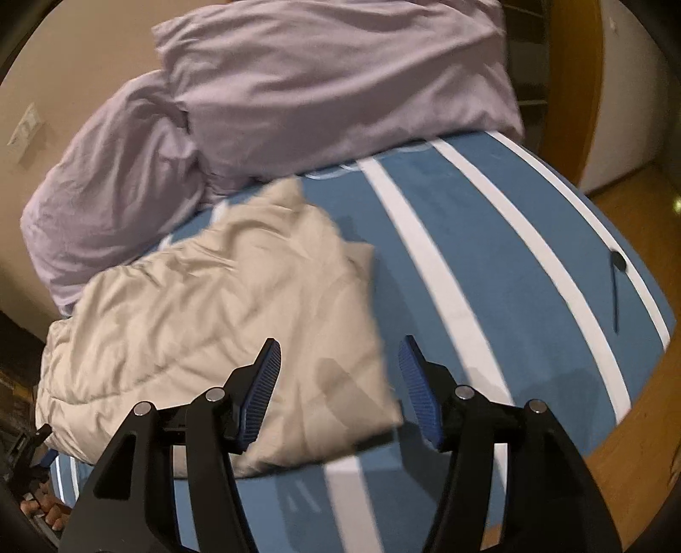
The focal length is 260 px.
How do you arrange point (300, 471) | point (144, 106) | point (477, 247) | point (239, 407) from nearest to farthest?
1. point (239, 407)
2. point (300, 471)
3. point (477, 247)
4. point (144, 106)

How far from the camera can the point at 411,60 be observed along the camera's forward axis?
11.78 inches

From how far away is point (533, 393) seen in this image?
16.0cm

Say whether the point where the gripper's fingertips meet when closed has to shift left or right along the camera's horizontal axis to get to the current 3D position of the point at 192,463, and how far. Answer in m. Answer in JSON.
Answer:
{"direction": "left", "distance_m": 0.038}

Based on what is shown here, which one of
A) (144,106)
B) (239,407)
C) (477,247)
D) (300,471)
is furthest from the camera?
(144,106)

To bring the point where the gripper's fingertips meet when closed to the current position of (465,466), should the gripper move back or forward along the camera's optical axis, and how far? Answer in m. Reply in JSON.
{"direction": "back", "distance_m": 0.083}

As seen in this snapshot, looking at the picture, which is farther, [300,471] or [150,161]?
[150,161]

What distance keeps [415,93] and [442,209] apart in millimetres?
219

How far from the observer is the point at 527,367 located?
0.572 ft

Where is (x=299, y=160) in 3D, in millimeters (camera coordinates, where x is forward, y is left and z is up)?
(389, 64, 187)

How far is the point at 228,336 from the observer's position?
21.9cm

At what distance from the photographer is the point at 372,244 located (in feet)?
0.954

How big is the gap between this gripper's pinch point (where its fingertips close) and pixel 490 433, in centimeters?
8.6

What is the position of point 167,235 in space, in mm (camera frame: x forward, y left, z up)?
(438, 344, 85)

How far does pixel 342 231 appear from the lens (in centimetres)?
31.5

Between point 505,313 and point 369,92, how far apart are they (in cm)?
34.8

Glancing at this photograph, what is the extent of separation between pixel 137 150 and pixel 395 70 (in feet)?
1.512

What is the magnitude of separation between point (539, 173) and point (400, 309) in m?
0.325

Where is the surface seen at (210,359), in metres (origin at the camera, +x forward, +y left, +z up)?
(0.207, 0.116, -0.074)

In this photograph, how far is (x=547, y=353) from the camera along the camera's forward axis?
174 millimetres

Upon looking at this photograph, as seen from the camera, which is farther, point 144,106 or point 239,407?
point 144,106

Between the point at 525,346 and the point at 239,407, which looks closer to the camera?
the point at 239,407

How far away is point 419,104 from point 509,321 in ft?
1.167

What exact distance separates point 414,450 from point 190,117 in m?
0.512

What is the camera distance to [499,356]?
189mm

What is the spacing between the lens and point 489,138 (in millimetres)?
375

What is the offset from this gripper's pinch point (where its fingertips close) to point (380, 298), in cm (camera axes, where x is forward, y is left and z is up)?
(12.2, -3.9, 1.6)
